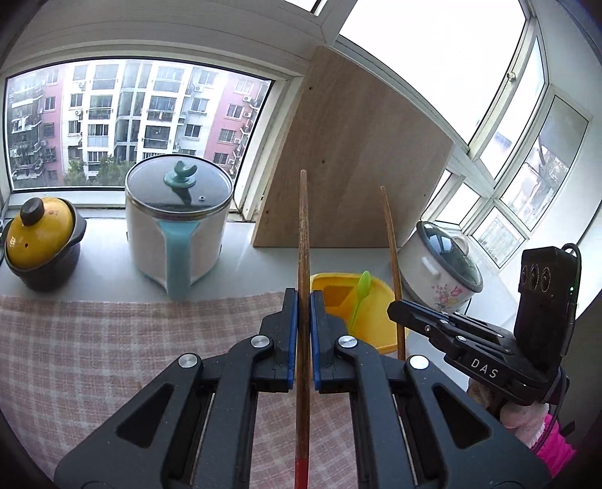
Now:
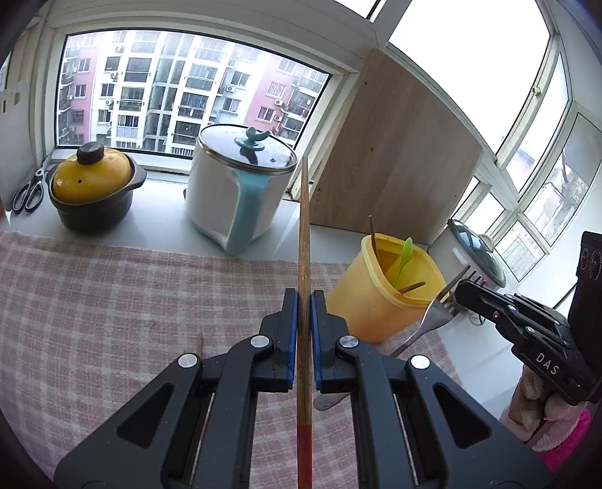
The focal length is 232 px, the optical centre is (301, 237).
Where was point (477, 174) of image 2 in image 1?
[448, 167]
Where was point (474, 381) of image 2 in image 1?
hidden
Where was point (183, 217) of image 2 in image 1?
[131, 261]
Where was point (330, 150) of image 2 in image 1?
[274, 169]
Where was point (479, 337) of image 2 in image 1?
hidden
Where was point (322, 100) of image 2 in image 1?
[265, 111]
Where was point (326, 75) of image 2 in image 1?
[268, 82]
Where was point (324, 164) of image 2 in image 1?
[270, 184]
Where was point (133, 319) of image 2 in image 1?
[96, 376]
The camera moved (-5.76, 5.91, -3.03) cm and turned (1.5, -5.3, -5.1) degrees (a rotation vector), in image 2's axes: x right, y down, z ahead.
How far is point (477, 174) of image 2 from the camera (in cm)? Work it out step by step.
Match in image 1: (448, 167)
Lens distortion: too large to triangulate
Estimated depth ~ 77.9 cm
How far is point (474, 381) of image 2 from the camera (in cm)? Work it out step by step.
Match in image 1: hidden, so can't triangulate
Estimated depth ~ 35.6 cm
